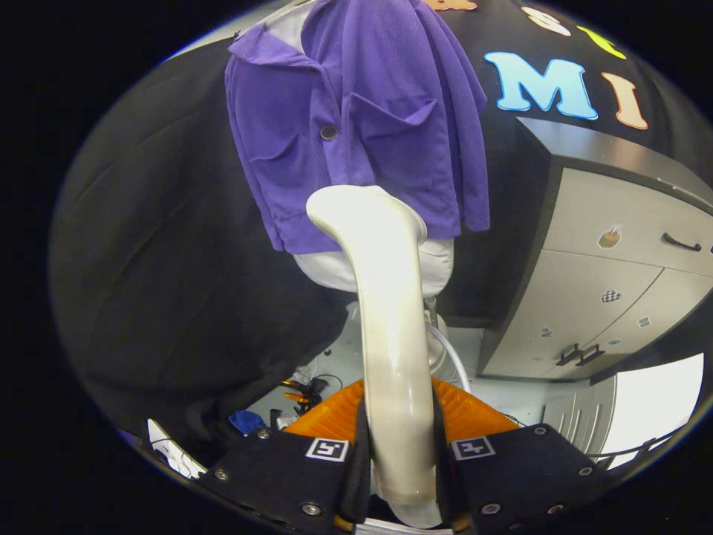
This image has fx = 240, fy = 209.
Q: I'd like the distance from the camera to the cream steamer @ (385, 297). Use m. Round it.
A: Approx. 0.12 m
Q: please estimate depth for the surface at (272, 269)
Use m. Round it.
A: Approx. 1.06 m
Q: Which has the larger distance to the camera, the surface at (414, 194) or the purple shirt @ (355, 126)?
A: The surface at (414, 194)
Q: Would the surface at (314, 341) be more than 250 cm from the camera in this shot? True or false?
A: False
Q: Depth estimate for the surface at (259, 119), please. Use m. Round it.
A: Approx. 0.28 m
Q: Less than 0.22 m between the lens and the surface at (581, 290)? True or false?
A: False
